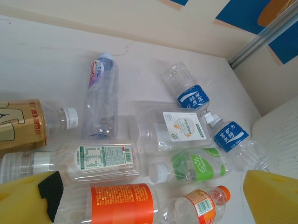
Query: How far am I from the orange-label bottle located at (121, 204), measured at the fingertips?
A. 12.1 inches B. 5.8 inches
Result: B
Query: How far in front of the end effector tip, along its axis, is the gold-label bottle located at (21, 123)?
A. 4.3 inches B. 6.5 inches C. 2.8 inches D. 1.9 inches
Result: A
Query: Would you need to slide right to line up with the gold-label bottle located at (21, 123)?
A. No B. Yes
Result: A
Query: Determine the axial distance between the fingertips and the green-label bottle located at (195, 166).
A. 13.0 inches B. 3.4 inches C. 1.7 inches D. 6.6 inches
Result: D
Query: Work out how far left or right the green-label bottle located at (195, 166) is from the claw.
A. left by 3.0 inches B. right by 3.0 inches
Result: B
